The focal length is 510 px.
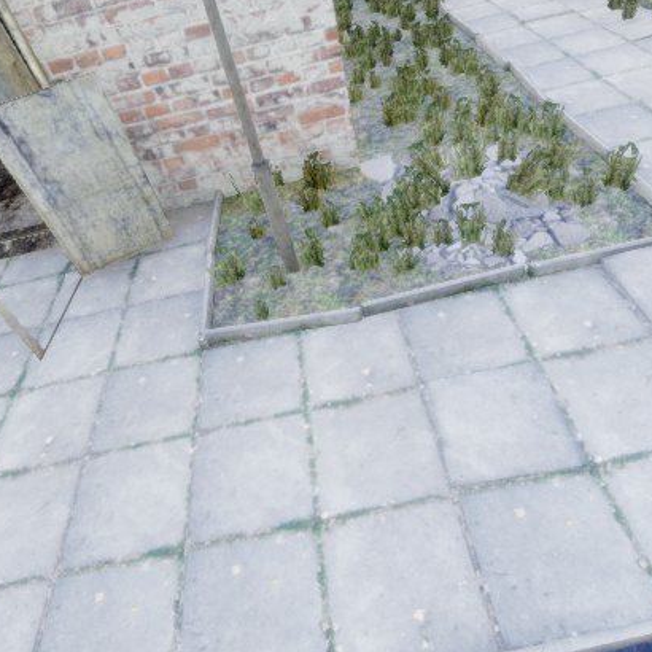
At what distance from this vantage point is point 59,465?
4.53 metres

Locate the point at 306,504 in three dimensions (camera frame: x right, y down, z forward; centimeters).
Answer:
(-14, 133, 381)

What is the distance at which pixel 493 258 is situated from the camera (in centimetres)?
526

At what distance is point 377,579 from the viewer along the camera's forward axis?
3.34 meters

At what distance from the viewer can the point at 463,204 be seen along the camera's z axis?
17.2ft

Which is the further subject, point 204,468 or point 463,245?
point 463,245

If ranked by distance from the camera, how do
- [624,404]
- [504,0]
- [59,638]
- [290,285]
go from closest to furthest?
[59,638]
[624,404]
[290,285]
[504,0]

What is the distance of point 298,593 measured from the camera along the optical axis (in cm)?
338

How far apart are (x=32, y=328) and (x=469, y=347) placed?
4.95m

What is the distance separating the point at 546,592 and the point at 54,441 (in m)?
4.22

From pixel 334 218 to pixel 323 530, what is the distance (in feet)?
12.4

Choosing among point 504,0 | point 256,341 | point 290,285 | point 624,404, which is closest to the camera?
point 624,404

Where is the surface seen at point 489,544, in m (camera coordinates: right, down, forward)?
(1.08, 1.45, 3.35)

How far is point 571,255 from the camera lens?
16.1 ft

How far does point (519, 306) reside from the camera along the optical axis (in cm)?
476

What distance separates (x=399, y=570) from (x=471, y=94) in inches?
291

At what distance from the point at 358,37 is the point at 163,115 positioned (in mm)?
5405

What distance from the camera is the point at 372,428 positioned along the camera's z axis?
415cm

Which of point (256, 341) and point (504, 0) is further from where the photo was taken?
point (504, 0)

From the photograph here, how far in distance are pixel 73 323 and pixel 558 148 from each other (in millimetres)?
6048

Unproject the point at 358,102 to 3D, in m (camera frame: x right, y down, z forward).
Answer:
(0.57, -3.85, 8.75)

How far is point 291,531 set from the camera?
12.1 feet

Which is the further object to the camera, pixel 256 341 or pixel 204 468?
pixel 256 341
